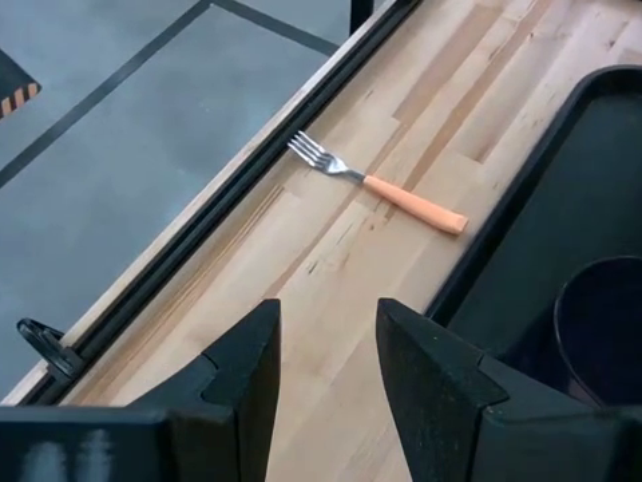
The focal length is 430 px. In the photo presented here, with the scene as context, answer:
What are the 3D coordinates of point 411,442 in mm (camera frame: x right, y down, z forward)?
(18, 39, 85)

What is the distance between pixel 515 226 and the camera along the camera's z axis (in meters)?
0.429

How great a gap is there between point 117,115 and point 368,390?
1.682 meters

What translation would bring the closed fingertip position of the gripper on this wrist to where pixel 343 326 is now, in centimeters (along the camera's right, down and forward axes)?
(1.6, 5.7, 28.5)

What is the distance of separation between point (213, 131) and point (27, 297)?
853 millimetres

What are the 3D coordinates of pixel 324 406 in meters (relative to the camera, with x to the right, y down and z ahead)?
(0.002, 0.139, 0.365)

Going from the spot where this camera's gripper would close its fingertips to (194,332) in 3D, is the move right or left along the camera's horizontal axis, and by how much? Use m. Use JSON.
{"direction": "left", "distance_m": 0.122}

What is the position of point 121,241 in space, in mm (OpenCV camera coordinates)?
(-677, 2, 1423)

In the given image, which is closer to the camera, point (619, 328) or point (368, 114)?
point (619, 328)

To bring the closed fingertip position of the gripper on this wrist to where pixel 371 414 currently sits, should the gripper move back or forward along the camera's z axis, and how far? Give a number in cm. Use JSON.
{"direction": "forward", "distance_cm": 25.1}

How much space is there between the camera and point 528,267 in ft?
1.349

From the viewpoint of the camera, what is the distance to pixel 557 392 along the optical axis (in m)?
0.063

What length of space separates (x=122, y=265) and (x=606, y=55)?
1.336 m

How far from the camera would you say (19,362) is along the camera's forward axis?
1249mm

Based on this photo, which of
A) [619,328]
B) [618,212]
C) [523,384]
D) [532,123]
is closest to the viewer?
[523,384]

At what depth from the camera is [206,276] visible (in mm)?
421

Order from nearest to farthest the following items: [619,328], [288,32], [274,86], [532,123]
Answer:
[619,328] → [532,123] → [274,86] → [288,32]

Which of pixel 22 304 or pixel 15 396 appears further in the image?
pixel 22 304

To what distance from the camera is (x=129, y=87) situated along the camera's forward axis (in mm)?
1743

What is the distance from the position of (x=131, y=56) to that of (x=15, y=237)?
35.74 inches

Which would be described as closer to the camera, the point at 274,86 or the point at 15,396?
the point at 15,396

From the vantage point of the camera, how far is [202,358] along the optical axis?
71 mm

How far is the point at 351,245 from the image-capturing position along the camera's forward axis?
0.431 meters

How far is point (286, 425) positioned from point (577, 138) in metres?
0.417

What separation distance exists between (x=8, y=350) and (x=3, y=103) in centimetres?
109.8

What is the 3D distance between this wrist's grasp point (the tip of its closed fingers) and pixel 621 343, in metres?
0.232

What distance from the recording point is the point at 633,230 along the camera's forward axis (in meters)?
0.425
